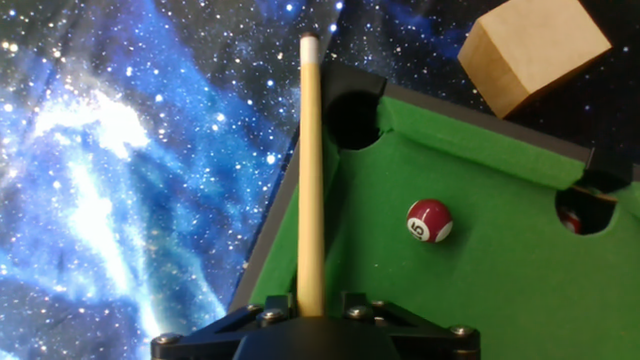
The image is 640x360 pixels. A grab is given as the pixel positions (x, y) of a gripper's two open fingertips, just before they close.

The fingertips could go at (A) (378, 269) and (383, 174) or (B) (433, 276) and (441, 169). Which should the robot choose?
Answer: B

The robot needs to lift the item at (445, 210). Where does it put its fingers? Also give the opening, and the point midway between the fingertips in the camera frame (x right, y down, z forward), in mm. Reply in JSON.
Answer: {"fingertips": [[421, 181], [434, 261]], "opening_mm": 47, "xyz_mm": [61, 26, 262]}

